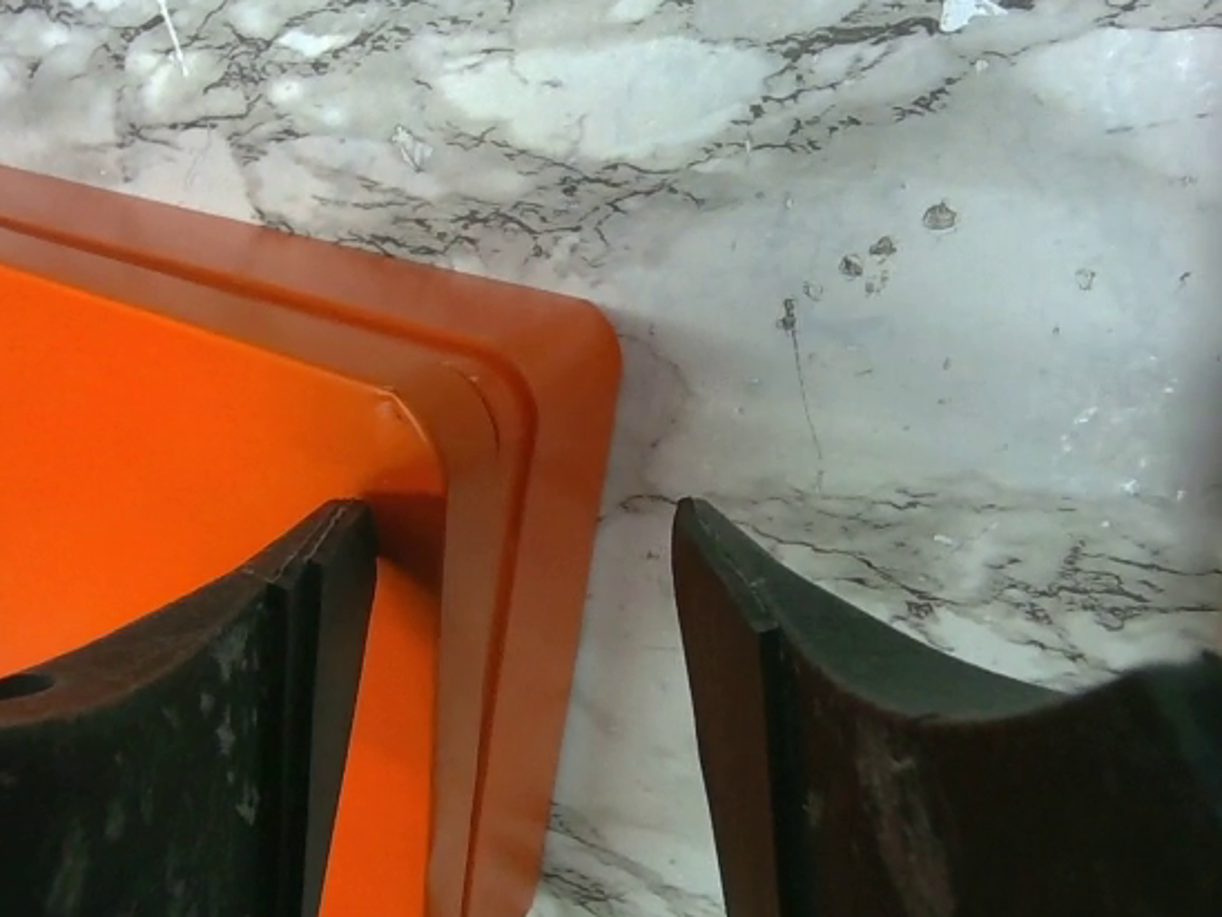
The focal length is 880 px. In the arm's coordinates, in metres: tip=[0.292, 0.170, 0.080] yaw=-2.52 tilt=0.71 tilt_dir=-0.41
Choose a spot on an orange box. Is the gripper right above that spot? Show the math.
Orange box: pixel (103, 391)
Going straight down, the gripper lands at: (651, 412)
Gap right in the image ≈ -0.083 m
Gap up in the image ≈ 0.018 m
Image right, in the arm's axes = (cos(yaw), sin(yaw)) = (cos(-2.52), sin(-2.52)) = (-0.813, -0.582)
Image up, in the arm's axes = (-sin(yaw), cos(yaw)) = (0.582, -0.813)
Move = gap right × image right + gap up × image up = -0.083 × (-0.813, -0.582) + 0.018 × (0.582, -0.813) = (0.078, 0.034) m
New position = tip + move = (0.292, 0.170) + (0.078, 0.034) = (0.370, 0.204) m
Length of the move = √(0.078² + 0.034²) = 0.085 m
Lined up (within 0.02 m)? 0.085 ≥ 0.02, so no
